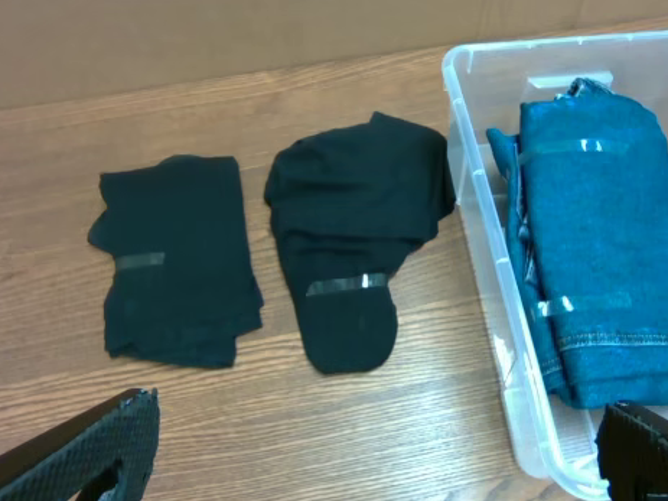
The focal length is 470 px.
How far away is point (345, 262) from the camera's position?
46.2 cm

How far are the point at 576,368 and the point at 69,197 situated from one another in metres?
0.552

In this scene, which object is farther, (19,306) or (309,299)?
(19,306)

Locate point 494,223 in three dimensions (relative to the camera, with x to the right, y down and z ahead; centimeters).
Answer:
(11.9, -2.0, 33.8)

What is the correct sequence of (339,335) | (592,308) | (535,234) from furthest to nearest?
(339,335) > (535,234) > (592,308)

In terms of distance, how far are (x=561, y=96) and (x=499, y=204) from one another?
0.123 meters

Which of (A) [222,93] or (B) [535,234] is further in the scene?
(A) [222,93]

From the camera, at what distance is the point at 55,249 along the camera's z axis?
52.6 cm

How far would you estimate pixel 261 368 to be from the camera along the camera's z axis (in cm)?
43.8

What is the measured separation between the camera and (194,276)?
47.0 centimetres

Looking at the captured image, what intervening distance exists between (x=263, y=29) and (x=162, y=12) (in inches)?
4.50

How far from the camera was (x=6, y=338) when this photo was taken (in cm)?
48.0

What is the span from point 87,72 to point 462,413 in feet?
1.945

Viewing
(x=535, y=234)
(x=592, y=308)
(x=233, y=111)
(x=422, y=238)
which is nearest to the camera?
(x=592, y=308)

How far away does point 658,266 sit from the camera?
0.378m

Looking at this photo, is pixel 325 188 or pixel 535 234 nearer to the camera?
pixel 535 234

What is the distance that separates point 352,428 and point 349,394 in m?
0.028

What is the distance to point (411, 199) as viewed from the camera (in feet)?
1.597

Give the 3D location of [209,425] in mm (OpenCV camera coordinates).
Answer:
(-106, 152, 418)

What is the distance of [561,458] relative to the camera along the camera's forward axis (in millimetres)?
255

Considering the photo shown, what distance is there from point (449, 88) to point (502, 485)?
343 millimetres

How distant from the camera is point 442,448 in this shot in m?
0.387

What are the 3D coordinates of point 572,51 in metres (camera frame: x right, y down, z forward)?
(0.232, -0.194, 0.432)
